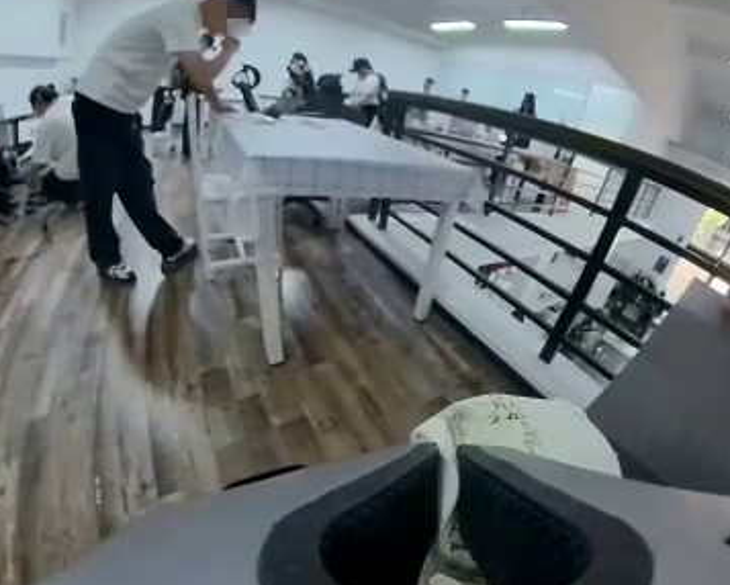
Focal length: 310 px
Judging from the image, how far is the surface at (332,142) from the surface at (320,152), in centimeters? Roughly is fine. 25
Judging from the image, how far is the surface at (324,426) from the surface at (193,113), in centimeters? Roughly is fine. 138
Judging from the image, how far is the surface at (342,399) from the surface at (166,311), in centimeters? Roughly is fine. 92
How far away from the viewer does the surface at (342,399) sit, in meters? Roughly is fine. 1.09
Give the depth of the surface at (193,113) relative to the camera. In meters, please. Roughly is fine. 1.23
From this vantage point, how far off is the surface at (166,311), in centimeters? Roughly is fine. 137
